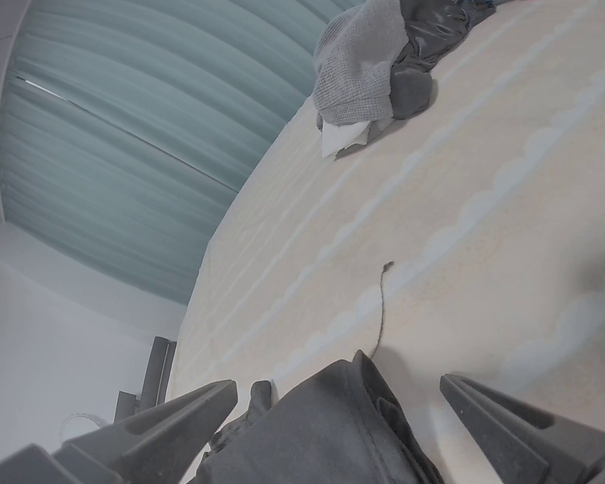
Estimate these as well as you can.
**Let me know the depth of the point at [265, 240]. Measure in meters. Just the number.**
0.384

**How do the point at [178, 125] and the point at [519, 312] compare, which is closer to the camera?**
point at [519, 312]

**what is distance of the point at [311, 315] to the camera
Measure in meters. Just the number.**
0.179

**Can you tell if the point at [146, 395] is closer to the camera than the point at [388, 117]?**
No.

